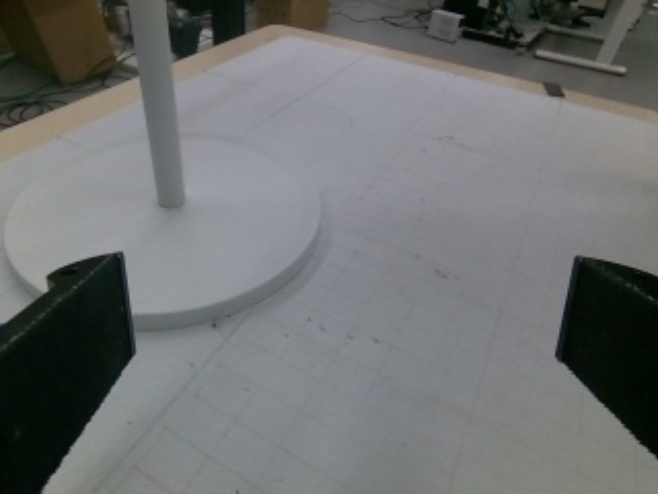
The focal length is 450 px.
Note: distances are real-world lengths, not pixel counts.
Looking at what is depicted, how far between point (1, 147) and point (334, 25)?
2968mm

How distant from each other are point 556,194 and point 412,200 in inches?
5.10

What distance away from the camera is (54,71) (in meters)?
1.835

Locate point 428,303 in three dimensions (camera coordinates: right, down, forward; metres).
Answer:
(0.060, 0.034, 0.274)

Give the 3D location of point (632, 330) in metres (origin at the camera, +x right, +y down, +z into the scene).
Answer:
(0.045, 0.012, 0.068)

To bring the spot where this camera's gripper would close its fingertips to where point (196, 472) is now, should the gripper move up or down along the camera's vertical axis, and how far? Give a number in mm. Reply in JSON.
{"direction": "down", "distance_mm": 87}

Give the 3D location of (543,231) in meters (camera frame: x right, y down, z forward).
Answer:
(0.161, -0.012, 0.345)

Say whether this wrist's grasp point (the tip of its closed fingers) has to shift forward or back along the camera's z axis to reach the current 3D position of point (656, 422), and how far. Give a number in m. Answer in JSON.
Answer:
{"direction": "back", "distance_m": 0.048}

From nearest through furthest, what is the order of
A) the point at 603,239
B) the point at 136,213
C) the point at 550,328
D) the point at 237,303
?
the point at 237,303, the point at 550,328, the point at 136,213, the point at 603,239

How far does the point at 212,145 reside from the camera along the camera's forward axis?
373mm

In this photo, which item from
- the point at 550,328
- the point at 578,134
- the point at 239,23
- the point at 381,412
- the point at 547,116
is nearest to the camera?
the point at 381,412

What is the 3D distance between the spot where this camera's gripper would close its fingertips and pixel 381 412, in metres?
0.126

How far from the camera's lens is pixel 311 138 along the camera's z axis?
422 millimetres

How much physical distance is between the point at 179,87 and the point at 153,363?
363mm

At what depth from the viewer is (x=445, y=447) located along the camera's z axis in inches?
8.11

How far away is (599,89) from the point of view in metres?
2.471

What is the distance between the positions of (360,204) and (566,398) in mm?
185

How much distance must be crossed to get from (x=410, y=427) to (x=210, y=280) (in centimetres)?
13.1

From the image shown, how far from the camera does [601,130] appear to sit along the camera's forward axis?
50.5 centimetres

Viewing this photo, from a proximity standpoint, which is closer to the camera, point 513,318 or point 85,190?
point 513,318

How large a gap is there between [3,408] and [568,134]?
54.1 cm

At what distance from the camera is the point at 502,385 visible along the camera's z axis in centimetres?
23.5

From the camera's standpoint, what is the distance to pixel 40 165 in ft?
1.126

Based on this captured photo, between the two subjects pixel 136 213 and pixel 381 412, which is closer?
pixel 381 412

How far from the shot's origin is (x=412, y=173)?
389mm

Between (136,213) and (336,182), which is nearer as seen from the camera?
(136,213)

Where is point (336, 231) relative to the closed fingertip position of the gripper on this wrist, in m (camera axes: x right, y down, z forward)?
(0.002, -0.018, 0.204)
